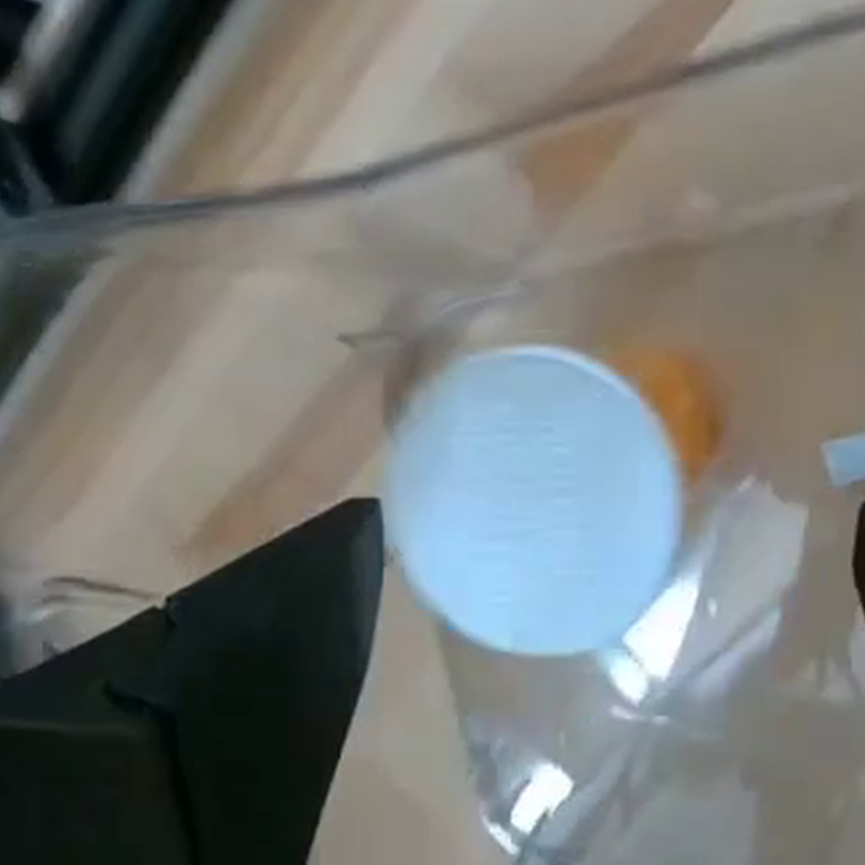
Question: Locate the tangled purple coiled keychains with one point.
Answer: I can't see the tangled purple coiled keychains here.

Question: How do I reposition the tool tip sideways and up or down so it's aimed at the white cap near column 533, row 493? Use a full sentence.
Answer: Pointing the fingers straight at the white cap near column 533, row 493 calls for a shift of 0.5 inches left and 0.0 inches up.

